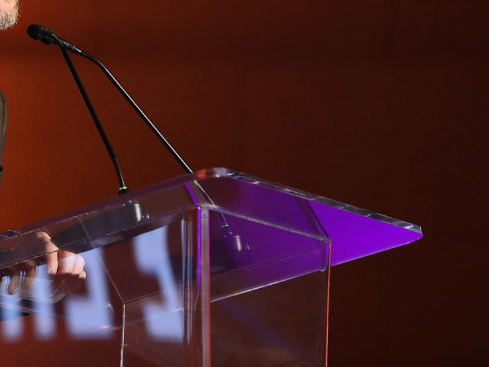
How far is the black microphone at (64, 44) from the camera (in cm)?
612.4
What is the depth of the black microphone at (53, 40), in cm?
612.4
